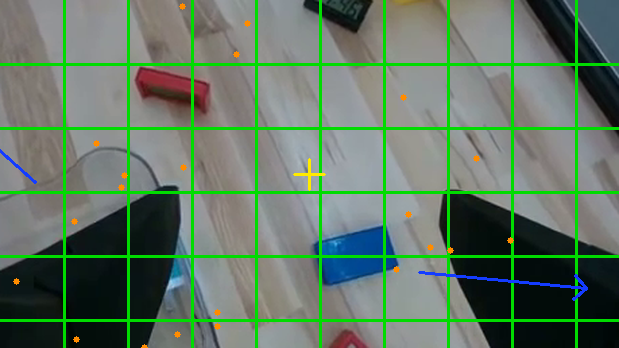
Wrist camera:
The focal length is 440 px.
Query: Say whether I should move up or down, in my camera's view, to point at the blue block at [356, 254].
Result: down
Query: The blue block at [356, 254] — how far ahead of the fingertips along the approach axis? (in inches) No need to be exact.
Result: roughly 8 in
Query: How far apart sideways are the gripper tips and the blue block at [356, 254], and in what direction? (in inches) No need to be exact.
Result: right by 2 in
